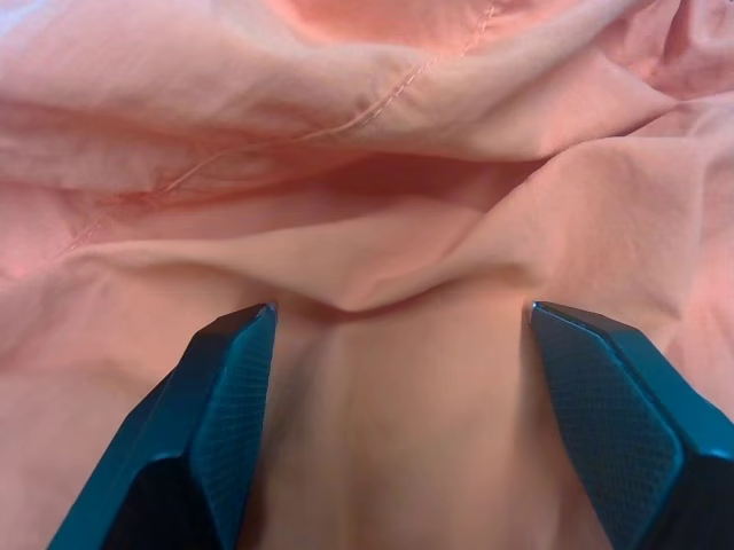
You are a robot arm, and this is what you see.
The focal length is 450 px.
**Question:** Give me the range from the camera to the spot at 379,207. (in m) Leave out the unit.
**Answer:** 0.103

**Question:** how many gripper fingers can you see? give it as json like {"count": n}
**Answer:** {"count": 2}

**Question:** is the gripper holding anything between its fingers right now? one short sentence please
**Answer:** it doesn't seem to be gripping anything, its open fingers are just over or against some pinkish-orange fabric.

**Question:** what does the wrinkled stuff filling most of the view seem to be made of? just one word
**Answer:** fabric

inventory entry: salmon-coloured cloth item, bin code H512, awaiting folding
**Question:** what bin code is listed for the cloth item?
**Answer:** bin code H512

